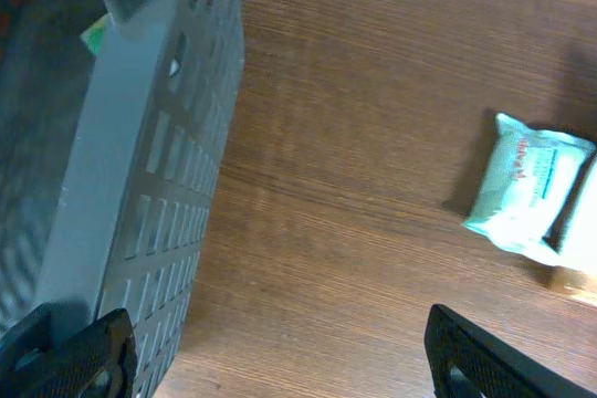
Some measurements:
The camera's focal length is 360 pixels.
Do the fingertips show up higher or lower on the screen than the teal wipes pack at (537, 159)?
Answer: Lower.
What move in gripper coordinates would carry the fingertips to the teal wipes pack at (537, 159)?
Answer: Right 226 millimeters / down 34 millimeters / forward 228 millimeters.
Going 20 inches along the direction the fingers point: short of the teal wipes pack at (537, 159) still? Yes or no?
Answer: No.
